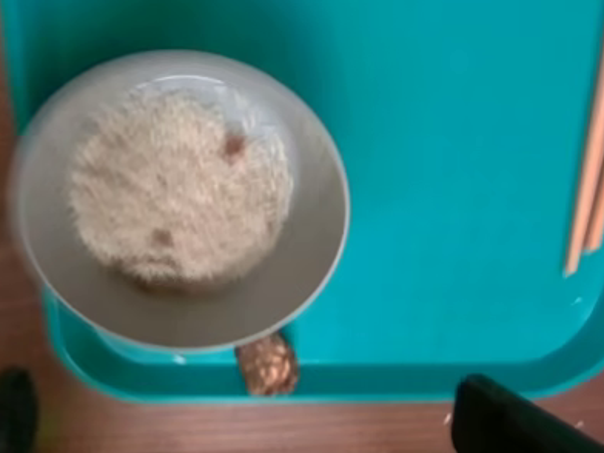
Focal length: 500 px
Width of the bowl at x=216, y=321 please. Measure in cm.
12.2 cm wide.
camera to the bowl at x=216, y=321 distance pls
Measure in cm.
Somewhere near 21.9 cm.
